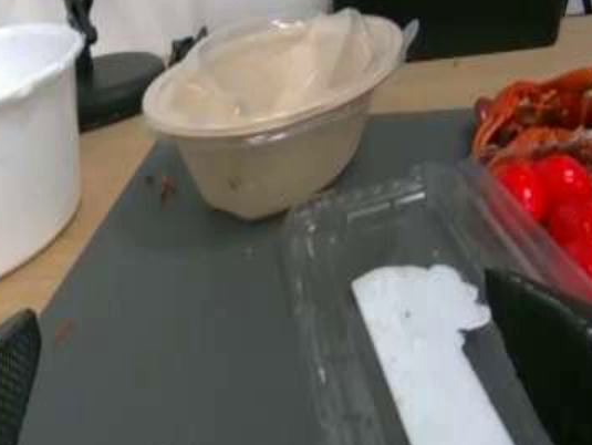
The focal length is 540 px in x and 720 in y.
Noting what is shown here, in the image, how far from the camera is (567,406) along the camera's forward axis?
0.329 ft

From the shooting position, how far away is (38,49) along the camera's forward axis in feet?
1.351

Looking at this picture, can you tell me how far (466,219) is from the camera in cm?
30.4

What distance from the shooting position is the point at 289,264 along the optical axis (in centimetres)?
30.1

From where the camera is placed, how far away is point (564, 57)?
565mm

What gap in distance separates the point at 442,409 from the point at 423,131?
0.255 meters

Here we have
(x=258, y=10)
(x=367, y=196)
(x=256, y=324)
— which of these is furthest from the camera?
(x=258, y=10)

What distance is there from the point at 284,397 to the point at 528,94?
25.5cm

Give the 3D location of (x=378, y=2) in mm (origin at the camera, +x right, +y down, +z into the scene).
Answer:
(81, -167, 574)

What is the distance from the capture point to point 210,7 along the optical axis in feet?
2.185

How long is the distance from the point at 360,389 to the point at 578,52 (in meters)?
0.458

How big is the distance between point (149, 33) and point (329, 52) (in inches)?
14.82

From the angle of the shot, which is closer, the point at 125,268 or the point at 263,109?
the point at 125,268

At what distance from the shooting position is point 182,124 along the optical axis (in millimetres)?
292

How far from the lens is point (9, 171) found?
0.299m

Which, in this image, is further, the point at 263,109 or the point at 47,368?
the point at 263,109

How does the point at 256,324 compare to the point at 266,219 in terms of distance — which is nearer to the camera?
the point at 256,324

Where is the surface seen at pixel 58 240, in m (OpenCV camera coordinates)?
(-0.164, 0.009, 0.353)

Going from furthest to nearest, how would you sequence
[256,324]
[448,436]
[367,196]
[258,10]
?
[258,10] > [367,196] > [256,324] > [448,436]

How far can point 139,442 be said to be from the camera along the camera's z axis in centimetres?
21.4

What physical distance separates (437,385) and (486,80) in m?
0.360

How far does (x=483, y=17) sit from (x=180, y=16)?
360 mm

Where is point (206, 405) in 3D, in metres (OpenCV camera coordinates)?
(-0.039, 0.060, 0.229)
